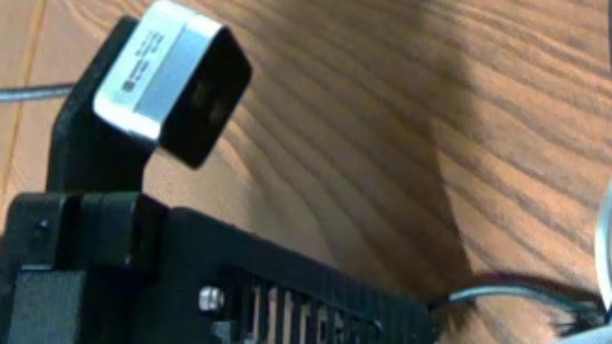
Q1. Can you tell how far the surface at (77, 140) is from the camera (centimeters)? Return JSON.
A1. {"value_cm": 18.4}

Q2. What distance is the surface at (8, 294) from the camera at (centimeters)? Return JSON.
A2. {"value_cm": 15.4}

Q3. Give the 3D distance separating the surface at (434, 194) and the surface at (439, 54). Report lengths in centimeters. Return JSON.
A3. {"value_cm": 4.7}

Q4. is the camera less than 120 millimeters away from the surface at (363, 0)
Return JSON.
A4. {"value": false}

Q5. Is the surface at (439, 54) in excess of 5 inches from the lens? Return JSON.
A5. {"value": true}

